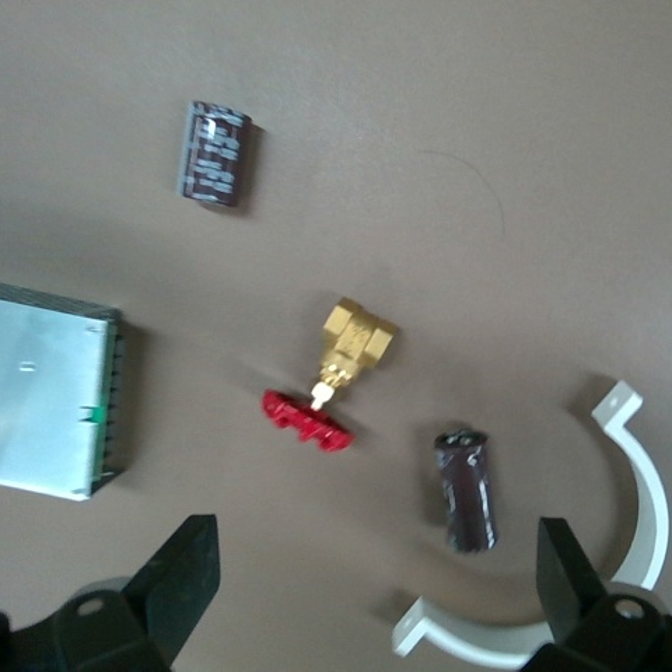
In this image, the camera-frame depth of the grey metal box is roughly 274 millimeters.
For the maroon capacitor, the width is 25 millimeters.
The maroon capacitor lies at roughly 289 millimeters from the camera.
